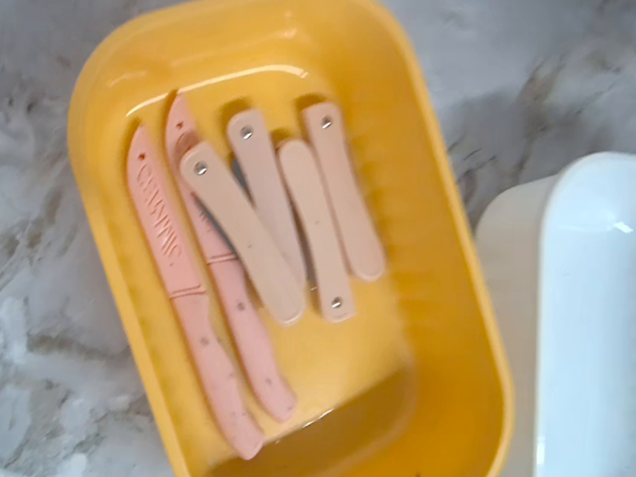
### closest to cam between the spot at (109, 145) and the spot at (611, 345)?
spot at (109, 145)

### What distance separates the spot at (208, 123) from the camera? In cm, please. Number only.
26.5

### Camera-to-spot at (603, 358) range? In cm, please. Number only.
38.5

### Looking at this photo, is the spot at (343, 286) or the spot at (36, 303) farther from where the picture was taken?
spot at (343, 286)

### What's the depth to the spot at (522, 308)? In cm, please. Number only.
27.5

